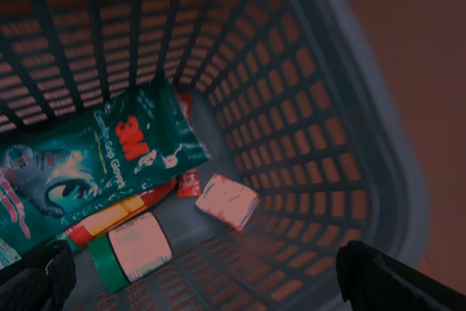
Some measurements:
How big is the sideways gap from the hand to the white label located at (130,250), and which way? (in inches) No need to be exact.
4 in to the left.
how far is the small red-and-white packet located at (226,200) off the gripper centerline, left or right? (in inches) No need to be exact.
1 in to the right.
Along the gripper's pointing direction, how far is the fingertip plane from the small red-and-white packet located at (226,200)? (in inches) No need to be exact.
10 in.
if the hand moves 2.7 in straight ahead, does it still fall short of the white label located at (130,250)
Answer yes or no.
Yes.
